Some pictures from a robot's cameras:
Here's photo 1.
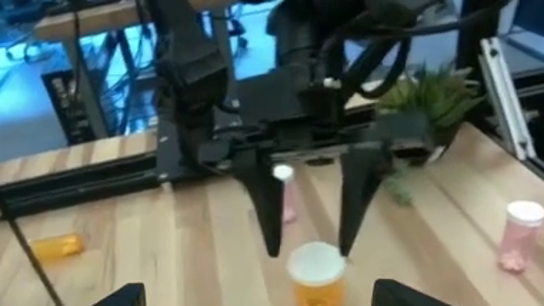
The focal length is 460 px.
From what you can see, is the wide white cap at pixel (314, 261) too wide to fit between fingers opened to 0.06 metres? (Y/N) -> N
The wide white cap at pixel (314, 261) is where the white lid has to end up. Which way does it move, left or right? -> left
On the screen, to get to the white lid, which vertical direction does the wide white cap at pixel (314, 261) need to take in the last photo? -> up
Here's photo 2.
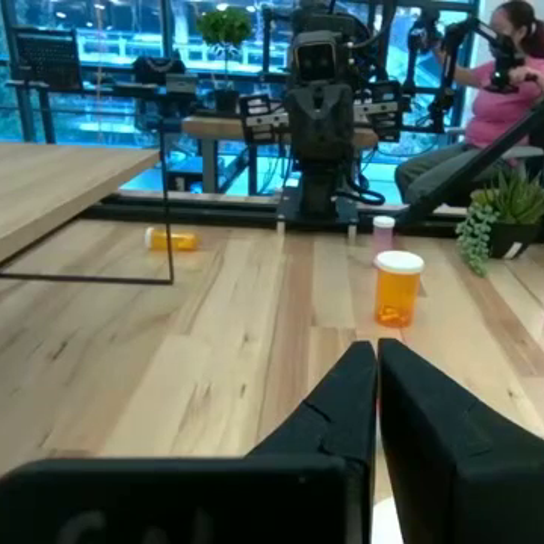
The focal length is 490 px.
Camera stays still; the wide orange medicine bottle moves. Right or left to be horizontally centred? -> left
